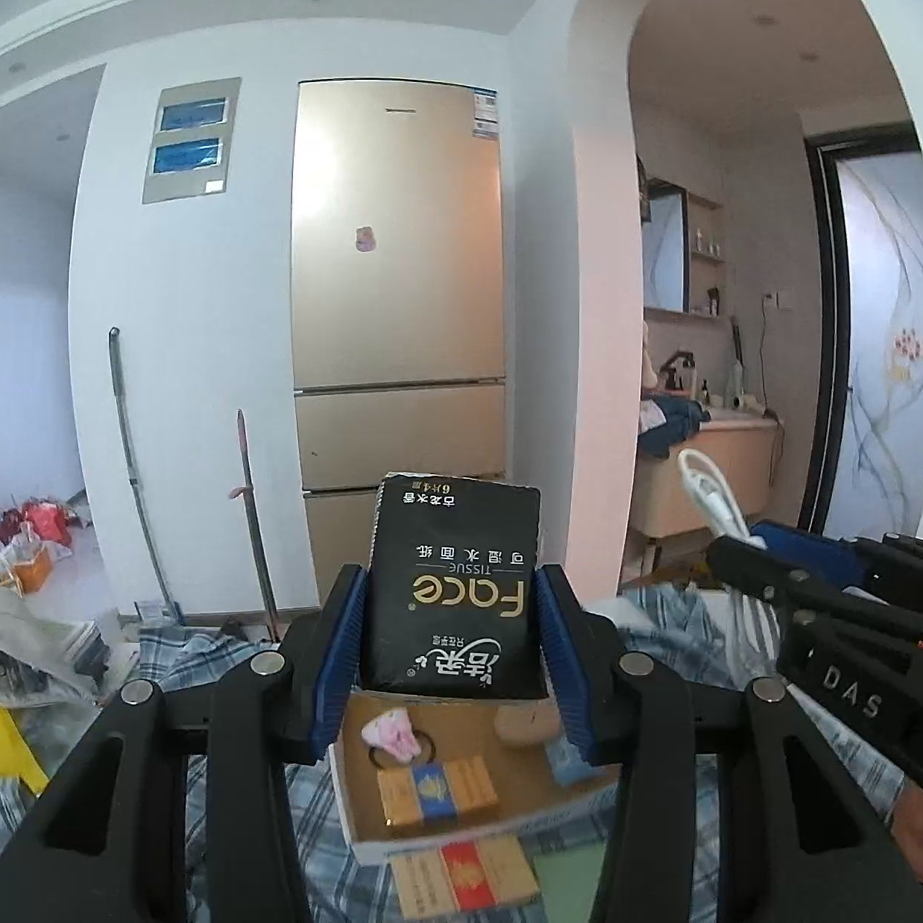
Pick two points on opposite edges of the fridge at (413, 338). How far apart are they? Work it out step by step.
Actual size: about 51.2 cm
Edges: (292, 341), (503, 337)
Size in pixels = sqrt((503 - 292)^2 + (341 - 337)^2) = 211 px
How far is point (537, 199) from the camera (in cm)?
138.9
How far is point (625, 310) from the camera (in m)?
1.28
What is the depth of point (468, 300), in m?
1.08
